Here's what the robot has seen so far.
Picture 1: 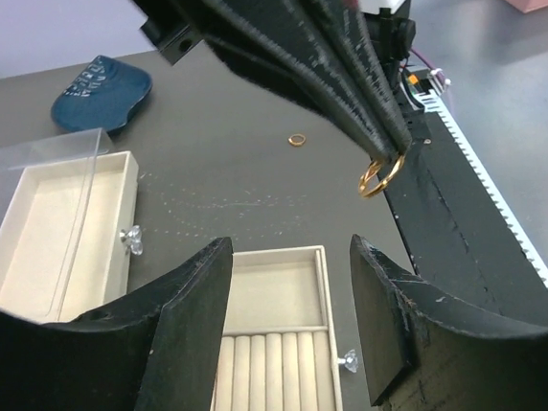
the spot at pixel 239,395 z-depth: 13.1 in
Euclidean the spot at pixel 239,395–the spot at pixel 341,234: 7.9 in
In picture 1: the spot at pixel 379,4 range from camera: 16.2 in
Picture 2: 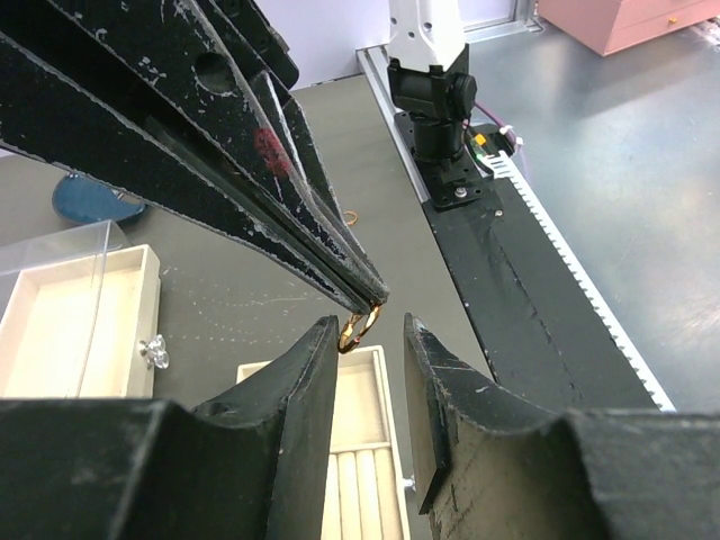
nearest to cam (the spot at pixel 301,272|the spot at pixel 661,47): the spot at pixel 301,272
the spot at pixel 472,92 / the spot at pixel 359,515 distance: 16.4 in
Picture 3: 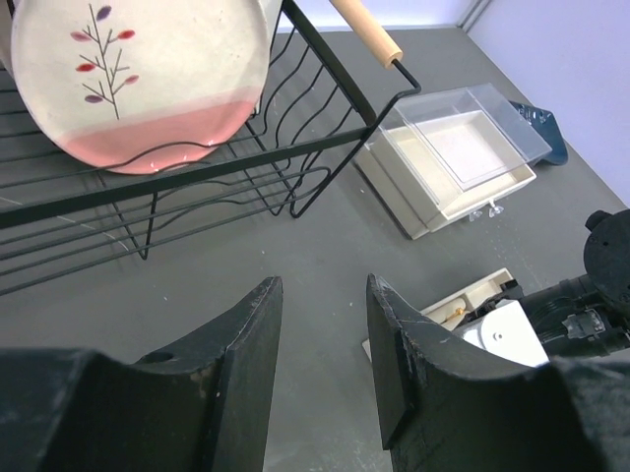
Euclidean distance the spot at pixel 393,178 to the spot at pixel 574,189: 18.5 in
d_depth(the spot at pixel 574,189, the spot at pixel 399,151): 10.8 in
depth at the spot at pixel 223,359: 2.9 in
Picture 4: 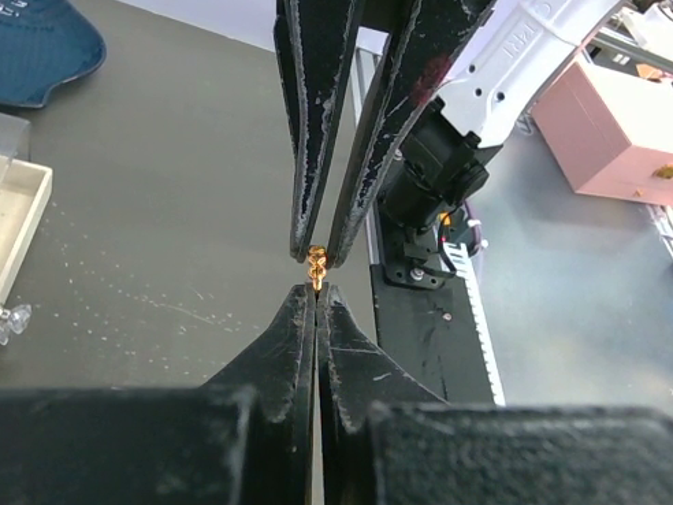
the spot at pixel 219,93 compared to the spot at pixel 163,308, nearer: the spot at pixel 163,308
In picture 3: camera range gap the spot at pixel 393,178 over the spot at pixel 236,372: 15.4 in
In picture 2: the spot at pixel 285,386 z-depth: 3.4 in
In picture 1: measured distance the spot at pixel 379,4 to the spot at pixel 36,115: 22.7 in
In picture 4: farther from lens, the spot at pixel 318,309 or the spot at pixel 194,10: the spot at pixel 194,10
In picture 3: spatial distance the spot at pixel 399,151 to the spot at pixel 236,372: 16.0 in
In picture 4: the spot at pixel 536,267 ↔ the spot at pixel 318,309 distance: 23.2 in
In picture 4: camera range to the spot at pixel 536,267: 26.0 in
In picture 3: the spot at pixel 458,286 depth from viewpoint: 18.8 in
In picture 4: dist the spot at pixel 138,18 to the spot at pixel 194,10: 3.3 in
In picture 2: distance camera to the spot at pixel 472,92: 18.5 in
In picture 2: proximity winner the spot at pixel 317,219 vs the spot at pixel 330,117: the spot at pixel 317,219
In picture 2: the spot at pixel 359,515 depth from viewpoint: 12.9 in
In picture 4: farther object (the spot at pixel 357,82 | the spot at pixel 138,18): the spot at pixel 357,82
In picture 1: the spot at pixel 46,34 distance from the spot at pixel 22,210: 18.5 in
